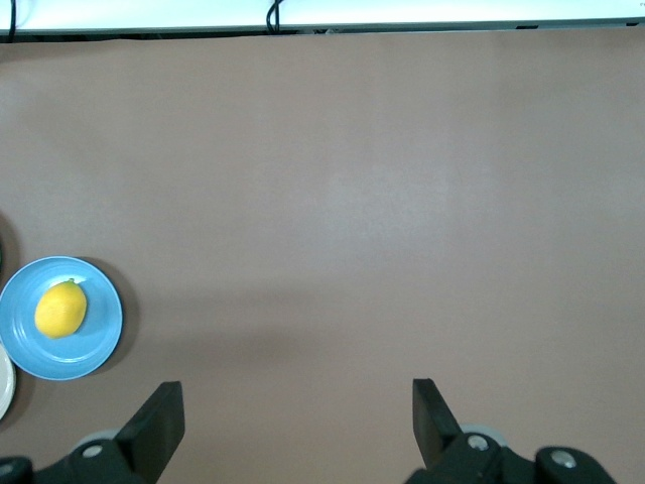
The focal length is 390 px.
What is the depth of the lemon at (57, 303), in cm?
58.1
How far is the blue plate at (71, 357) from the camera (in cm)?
62.5
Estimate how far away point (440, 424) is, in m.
0.116
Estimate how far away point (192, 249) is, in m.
0.640
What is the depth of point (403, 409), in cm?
64.3
